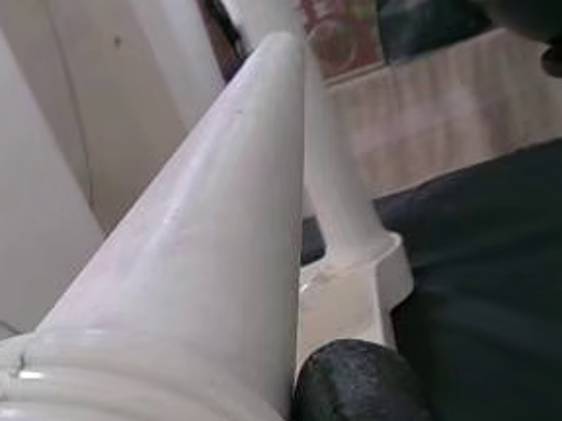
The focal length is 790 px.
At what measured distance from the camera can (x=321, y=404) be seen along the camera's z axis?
0.263 feet

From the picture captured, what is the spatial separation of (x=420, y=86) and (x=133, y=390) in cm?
121.0

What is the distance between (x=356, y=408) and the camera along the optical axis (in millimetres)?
75

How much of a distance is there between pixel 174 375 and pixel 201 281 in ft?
0.087

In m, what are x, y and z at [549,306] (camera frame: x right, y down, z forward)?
(0.152, 0.056, 0.462)

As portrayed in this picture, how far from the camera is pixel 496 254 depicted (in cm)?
54.8

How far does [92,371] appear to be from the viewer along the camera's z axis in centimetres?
6.7

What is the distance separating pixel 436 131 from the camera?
48.97 inches

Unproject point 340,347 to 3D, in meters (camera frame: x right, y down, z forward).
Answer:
(0.007, 0.016, 0.090)

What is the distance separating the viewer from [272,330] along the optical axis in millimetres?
96

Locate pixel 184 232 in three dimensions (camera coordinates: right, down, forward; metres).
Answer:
(-0.013, 0.003, 0.102)

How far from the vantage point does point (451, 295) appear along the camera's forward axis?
52.0 cm

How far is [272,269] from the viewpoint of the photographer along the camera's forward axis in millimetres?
106

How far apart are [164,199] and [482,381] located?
1.079ft

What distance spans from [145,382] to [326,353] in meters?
0.028

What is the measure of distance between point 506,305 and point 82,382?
1.459ft

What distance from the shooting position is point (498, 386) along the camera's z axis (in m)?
0.396
